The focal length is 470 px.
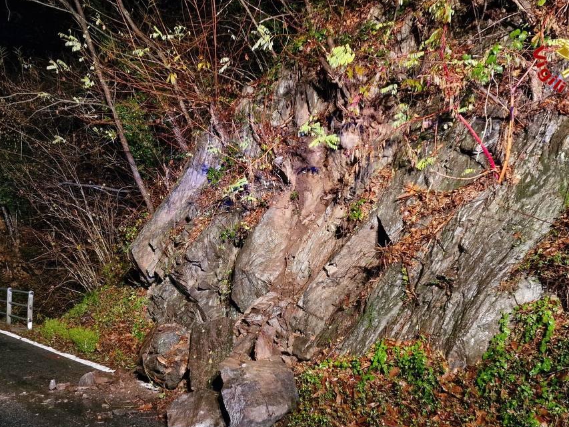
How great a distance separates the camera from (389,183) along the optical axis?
751cm

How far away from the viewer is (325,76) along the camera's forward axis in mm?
9419

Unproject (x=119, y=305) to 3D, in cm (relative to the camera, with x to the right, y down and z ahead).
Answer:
(-374, 209, 1034)

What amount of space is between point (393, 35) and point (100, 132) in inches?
367

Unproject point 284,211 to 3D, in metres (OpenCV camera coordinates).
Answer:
(-0.02, -0.01, 8.59)

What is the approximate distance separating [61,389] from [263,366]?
322 cm

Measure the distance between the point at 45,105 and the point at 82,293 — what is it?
6.96 metres

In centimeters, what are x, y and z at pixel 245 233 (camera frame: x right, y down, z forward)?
(-76, 40, 891)

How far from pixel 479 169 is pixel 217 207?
5.14 m

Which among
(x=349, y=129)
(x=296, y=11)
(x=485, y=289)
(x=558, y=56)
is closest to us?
(x=485, y=289)

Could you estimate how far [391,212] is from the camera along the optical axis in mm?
7082

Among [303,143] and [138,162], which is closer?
[303,143]

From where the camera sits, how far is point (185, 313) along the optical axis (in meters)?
8.95

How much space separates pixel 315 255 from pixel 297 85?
3934 mm

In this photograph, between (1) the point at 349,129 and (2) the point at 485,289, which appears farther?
(1) the point at 349,129

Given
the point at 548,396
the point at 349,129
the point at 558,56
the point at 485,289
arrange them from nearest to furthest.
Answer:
the point at 548,396 < the point at 485,289 < the point at 558,56 < the point at 349,129

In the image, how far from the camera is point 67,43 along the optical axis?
10947 millimetres

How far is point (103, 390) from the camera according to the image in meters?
6.64

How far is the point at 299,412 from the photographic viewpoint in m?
5.46

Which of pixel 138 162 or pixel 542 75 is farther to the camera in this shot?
pixel 138 162

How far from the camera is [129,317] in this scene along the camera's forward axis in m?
9.83

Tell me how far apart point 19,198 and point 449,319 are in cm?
1992

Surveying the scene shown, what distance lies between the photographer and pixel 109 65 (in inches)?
521
